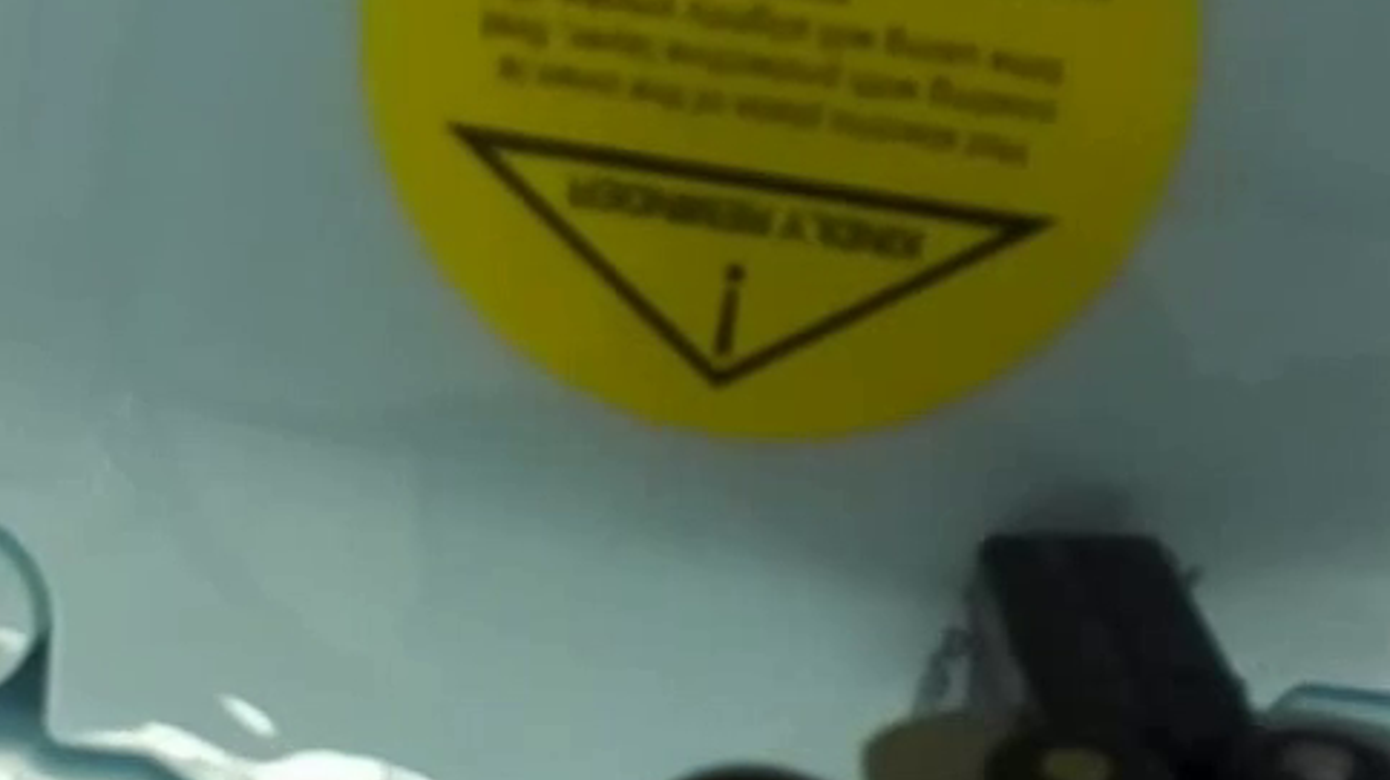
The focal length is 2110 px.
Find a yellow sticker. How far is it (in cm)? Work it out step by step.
Pixel: (787, 15)
Opposite edges: (358, 14), (1198, 14)
Size in the image = 1198 − 358 = 840 px
Real size ≈ 6.5 cm
Depth = focal length × real size ÷ size in the image = 2110 × 6.5 ÷ 840 = 16.3 cm
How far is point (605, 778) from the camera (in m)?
0.177
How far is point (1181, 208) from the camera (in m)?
0.165
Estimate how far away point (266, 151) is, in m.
0.165
